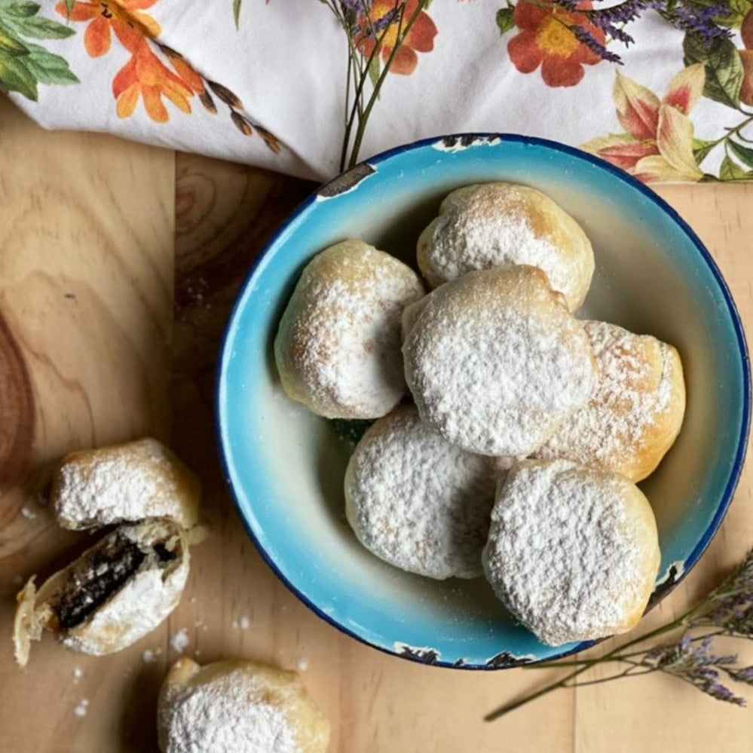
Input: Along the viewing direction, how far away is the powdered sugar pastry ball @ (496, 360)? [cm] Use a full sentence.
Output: The camera sees the powdered sugar pastry ball @ (496, 360) at a depth of 47.9 cm.
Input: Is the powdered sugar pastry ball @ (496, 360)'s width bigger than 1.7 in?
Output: Yes.
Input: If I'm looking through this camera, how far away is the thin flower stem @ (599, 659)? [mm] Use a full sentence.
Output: Looking through the camera, the thin flower stem @ (599, 659) is about 555 mm away.
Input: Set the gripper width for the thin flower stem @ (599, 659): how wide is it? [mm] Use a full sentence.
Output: The real width of the thin flower stem @ (599, 659) is roughly 2 mm.
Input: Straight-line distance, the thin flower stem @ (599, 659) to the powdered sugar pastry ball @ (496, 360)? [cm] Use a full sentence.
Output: The segment joining the thin flower stem @ (599, 659) and the powdered sugar pastry ball @ (496, 360) has a length of 13.8 cm.
